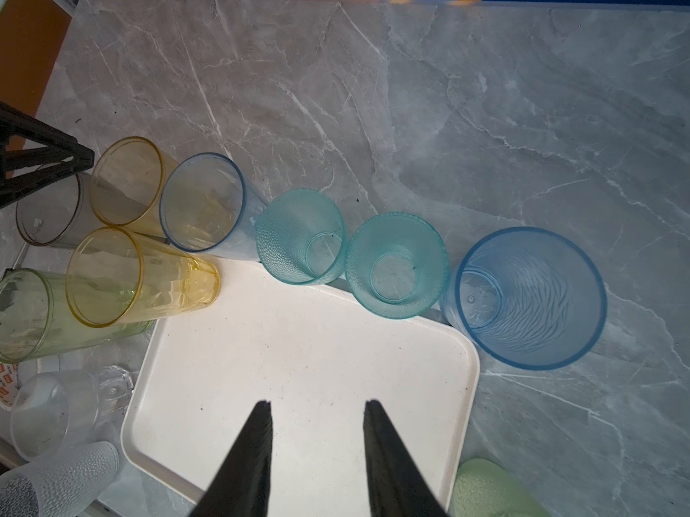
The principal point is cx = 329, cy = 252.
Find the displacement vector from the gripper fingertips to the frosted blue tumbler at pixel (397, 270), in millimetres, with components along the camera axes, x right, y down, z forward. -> [87, -28, 241]
